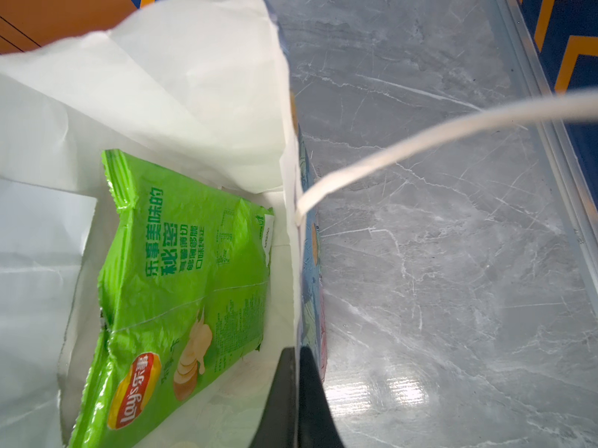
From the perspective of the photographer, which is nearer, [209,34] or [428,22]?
[209,34]

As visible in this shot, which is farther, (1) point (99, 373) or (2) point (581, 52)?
(2) point (581, 52)

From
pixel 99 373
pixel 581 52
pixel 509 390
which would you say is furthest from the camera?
pixel 581 52

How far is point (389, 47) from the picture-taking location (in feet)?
1.185

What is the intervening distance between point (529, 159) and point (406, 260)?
0.197 metres

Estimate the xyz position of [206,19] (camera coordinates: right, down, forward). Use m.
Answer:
(-0.030, -0.062, 0.080)

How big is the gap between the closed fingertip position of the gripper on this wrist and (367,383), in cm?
27.0

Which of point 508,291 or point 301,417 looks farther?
point 508,291

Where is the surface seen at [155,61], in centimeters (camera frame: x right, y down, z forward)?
(-5.9, -6.3, 10.1)

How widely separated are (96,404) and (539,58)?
0.617m

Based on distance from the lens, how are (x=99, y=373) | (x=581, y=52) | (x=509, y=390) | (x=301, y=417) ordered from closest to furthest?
(x=301, y=417), (x=99, y=373), (x=509, y=390), (x=581, y=52)

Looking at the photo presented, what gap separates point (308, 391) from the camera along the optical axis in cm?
7.3

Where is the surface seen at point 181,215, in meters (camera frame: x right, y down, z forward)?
(-0.067, -0.005, 0.143)

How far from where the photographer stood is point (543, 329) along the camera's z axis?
0.298 meters

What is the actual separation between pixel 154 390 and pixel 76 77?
153mm

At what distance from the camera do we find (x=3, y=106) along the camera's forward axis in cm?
10.5

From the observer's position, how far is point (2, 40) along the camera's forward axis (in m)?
0.423

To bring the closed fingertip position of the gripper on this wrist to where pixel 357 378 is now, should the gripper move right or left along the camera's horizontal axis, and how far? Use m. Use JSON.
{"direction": "right", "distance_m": 0.073}

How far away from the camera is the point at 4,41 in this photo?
42.6 centimetres

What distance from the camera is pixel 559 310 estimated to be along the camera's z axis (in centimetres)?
29.8

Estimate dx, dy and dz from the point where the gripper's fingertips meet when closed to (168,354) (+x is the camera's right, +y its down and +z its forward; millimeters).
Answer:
(-75, 24, 54)

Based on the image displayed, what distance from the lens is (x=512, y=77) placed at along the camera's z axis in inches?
13.28

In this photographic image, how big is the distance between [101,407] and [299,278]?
11.7 centimetres

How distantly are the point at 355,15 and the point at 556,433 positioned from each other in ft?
1.817

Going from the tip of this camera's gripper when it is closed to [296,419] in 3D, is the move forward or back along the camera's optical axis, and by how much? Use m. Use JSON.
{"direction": "back", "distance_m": 0.027}

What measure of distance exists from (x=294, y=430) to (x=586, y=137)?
504mm

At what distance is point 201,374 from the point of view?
185 millimetres
